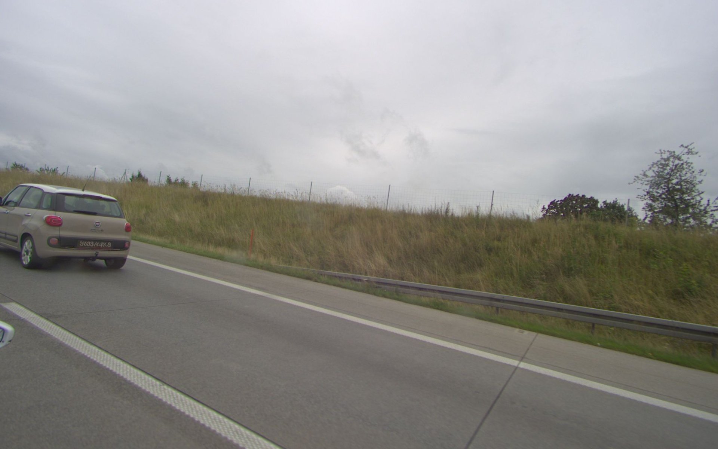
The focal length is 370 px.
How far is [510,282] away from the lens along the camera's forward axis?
12567 millimetres

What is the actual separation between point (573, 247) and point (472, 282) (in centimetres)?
408

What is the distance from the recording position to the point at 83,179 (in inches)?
1404

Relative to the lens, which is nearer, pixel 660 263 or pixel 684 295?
pixel 684 295

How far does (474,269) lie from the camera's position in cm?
1379

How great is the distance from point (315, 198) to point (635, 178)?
3147 cm

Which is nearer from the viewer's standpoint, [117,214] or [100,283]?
[100,283]

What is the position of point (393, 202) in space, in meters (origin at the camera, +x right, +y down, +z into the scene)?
(1.70, -1.57, 19.15)

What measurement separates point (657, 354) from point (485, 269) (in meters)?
6.66

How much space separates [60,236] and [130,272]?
1971 millimetres

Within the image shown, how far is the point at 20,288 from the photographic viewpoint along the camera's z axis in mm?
5675

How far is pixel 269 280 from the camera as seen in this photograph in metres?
9.88

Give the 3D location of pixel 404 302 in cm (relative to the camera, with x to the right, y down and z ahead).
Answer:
(110, 163, 920)

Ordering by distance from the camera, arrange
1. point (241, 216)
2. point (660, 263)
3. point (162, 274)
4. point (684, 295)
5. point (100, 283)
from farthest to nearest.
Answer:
point (241, 216) > point (660, 263) > point (684, 295) > point (162, 274) > point (100, 283)

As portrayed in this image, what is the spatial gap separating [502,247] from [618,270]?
12.1ft

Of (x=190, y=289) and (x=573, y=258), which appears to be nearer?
(x=190, y=289)

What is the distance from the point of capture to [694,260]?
39.0 ft

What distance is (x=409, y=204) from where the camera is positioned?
1840cm

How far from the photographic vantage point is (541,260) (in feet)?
43.0

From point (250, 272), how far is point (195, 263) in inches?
72.2

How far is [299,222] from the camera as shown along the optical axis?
19.4 meters

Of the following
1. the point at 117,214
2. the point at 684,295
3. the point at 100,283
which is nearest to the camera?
the point at 100,283

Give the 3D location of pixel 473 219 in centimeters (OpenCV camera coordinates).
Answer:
(483, -62, 1573)
